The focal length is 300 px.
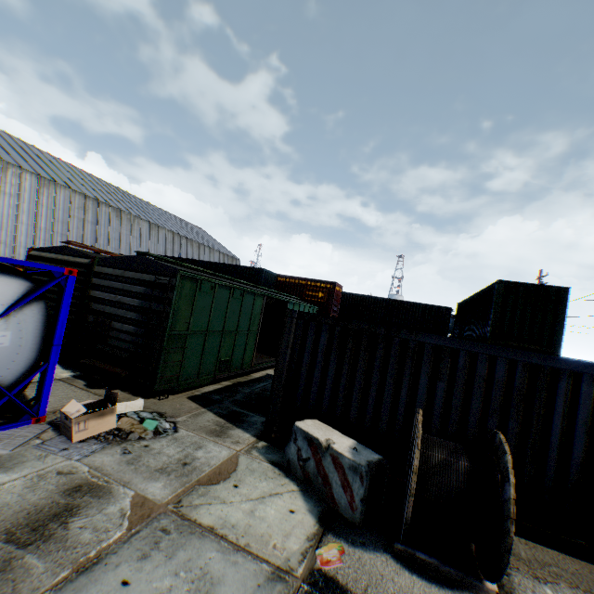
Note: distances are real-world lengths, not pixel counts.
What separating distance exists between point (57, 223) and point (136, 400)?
3181cm

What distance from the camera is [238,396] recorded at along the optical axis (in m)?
9.39

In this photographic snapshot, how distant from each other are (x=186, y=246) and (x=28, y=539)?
47.3m

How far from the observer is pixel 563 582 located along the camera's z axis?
405 cm

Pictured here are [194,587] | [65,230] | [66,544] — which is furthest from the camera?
[65,230]

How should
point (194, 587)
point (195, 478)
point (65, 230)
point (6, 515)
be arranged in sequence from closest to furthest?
point (194, 587)
point (6, 515)
point (195, 478)
point (65, 230)

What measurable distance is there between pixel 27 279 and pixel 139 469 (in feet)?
12.8

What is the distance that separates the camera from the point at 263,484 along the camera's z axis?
5.05 meters

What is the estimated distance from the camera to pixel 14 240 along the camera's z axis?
86.0ft

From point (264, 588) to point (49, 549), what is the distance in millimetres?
2347

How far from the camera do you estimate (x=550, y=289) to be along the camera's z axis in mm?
12688

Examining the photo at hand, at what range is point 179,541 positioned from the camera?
3590mm

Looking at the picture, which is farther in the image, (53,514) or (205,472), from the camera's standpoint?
(205,472)

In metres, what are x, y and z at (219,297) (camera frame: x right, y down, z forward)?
(-2.53, 0.02, 9.68)

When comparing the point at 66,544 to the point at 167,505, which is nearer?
the point at 66,544

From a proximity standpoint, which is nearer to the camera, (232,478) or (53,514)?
(53,514)

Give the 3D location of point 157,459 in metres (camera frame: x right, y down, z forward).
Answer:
(-2.44, 2.85, 5.19)

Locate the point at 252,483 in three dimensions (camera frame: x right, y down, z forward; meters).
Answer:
(-0.75, 3.15, 5.02)

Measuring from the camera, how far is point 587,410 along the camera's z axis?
479 centimetres

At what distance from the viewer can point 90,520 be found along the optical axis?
3666 mm

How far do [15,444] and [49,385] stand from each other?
112cm

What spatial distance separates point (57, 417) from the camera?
238 inches

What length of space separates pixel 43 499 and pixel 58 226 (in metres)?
34.4
